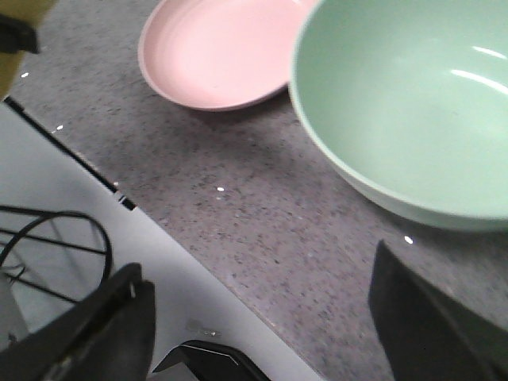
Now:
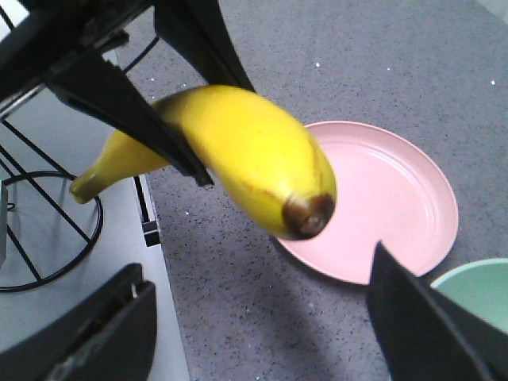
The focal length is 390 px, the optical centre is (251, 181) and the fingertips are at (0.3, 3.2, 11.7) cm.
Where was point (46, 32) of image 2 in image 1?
out of view
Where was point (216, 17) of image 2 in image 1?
out of view
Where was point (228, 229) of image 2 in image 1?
[152, 131]
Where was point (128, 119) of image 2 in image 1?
out of view
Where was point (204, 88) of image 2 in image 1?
out of view
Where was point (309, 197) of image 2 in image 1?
out of view
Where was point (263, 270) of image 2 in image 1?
[198, 140]
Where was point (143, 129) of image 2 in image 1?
out of view
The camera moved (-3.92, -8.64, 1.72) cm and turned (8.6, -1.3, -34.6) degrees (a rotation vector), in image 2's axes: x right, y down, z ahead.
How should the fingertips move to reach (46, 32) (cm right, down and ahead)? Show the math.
In image 1: out of view, so can't triangulate
Depth ≈ 15.4 cm
Right of the camera = (x − centre x) × depth / focal length = (46 − 251) × 15.4 / 390 = -8.1 cm
Down from the camera = (y − centre y) × depth / focal length = (32 − 181) × 15.4 / 390 = -5.9 cm
From the fingertips = (right, down, depth) − fingertips = (-8.1, -5.9, 15.4) − (0.3, 3.2, 11.7) = (-8.4, -9.1, 3.7) cm
Between the fingers? no
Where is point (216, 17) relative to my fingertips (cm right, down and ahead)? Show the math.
In image 1: out of view, so can't triangulate
Depth ≈ 18.8 cm
Right of the camera = (x − centre x) × depth / focal length = (216 − 251) × 18.8 / 390 = -1.7 cm
Down from the camera = (y − centre y) × depth / focal length = (17 − 181) × 18.8 / 390 = -7.9 cm
From the fingertips = (right, down, depth) − fingertips = (-1.7, -7.9, 18.8) − (0.3, 3.2, 11.7) = (-2.0, -11.1, 7.1) cm
Between the fingers? no
